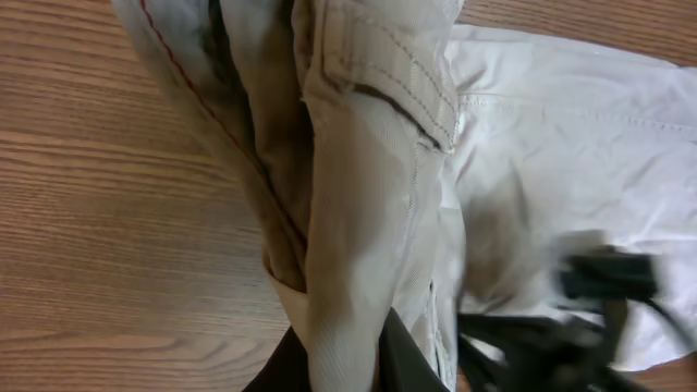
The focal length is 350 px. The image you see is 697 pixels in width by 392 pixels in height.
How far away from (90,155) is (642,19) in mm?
434

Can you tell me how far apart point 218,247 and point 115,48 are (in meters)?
0.16

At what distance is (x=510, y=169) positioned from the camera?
0.931ft

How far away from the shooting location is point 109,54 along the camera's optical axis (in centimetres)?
24.2

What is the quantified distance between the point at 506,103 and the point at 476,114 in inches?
1.01

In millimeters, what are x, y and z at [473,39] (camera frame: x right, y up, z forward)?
(89, 114, 255)

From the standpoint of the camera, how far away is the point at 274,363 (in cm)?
6.2

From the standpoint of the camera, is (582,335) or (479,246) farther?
(479,246)

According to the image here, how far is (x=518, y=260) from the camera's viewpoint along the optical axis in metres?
0.29

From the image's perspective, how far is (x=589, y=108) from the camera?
0.28m

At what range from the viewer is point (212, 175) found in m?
0.27

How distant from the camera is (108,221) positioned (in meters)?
0.27

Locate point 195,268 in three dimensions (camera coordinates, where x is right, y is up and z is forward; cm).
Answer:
(-12.7, -5.8, 28.9)

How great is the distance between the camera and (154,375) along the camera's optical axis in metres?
0.31

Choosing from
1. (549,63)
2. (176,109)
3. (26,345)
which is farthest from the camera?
(26,345)

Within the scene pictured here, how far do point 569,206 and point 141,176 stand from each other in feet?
1.12

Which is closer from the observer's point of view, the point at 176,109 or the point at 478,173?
the point at 176,109

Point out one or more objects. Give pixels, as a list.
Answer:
- stitched waistband (381, 65)
